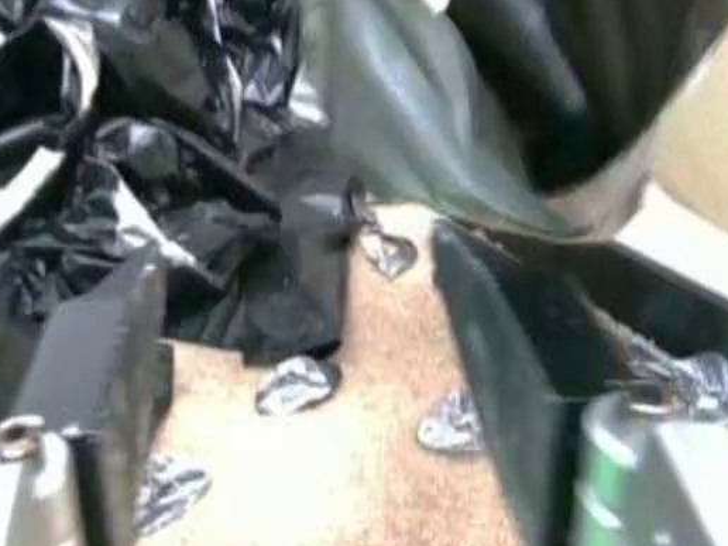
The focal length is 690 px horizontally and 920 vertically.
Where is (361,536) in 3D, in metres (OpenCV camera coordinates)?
(-0.003, 0.122, 0.438)

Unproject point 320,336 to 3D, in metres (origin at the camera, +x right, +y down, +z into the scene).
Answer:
(-0.038, 0.040, 0.580)

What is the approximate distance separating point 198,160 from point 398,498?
1.109 ft

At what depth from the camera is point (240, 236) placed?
2.055 feet

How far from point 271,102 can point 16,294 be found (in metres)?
0.355

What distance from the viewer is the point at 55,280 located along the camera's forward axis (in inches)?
22.65

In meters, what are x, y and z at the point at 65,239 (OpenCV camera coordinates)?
(-0.268, -0.022, 0.585)

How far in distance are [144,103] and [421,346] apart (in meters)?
0.333

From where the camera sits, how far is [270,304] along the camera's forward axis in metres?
0.607

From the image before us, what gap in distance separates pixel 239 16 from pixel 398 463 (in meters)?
0.514

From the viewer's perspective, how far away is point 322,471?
480 millimetres

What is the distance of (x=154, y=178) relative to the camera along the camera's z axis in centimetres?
64.0

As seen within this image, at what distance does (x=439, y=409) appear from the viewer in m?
0.520

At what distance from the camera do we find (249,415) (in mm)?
525

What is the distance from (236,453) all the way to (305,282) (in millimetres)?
159

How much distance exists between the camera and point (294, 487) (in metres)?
0.469

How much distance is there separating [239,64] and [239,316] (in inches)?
11.55

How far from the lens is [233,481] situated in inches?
18.65
